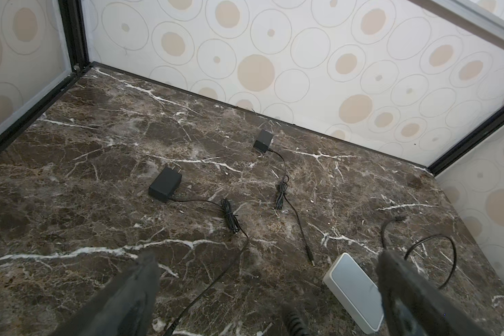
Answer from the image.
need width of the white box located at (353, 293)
7.4 cm
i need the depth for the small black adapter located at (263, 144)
56.7 cm
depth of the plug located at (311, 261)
43.2 cm
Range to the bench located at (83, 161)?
40.1 cm
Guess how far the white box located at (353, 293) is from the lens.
40.1 cm
